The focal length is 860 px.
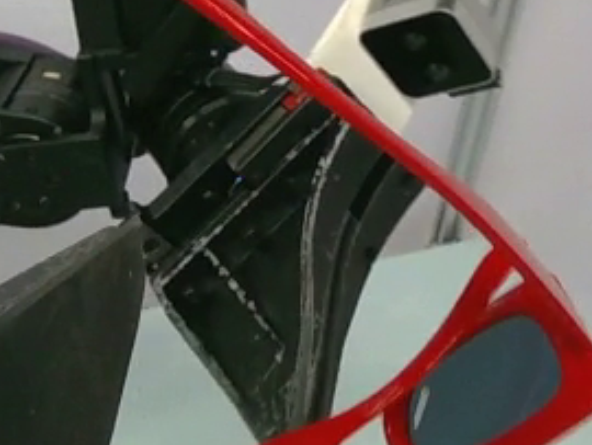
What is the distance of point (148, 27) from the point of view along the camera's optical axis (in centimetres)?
35.3

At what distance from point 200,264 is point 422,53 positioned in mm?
114

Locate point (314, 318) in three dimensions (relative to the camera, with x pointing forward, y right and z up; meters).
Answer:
(0.290, 0.007, -0.032)

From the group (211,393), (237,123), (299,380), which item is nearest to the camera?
(299,380)

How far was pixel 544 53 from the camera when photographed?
3.170ft

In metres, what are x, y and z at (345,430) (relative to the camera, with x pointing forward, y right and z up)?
(0.246, 0.014, -0.058)

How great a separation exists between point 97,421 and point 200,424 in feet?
2.34

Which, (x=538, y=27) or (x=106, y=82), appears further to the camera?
(x=538, y=27)

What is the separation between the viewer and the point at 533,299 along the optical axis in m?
0.23

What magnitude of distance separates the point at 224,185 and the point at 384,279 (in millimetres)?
747

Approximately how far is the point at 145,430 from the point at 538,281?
2.125 ft

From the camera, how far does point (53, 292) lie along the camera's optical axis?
117mm

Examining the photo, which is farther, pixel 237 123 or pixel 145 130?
pixel 145 130

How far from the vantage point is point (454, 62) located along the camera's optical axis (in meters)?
0.32

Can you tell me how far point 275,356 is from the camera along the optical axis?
286 millimetres

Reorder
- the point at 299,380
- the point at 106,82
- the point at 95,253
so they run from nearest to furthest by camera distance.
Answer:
1. the point at 95,253
2. the point at 299,380
3. the point at 106,82

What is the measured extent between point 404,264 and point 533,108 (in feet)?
0.82

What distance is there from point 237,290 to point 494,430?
0.11 m

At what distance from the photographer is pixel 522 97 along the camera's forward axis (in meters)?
1.01

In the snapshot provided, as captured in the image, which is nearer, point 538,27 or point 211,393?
point 211,393

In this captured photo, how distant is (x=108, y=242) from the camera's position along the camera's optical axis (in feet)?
0.46

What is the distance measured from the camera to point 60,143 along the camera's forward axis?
37.6 cm

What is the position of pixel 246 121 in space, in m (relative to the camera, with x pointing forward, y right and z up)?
(0.316, -0.018, 0.037)
